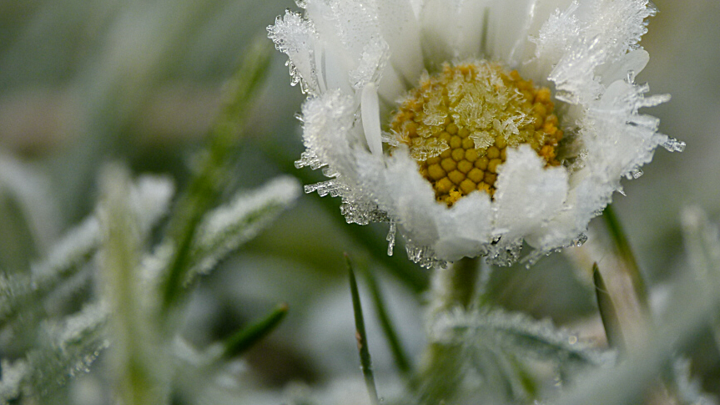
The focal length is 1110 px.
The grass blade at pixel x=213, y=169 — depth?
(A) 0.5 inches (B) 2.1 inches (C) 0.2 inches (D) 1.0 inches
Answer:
(B) 2.1 inches
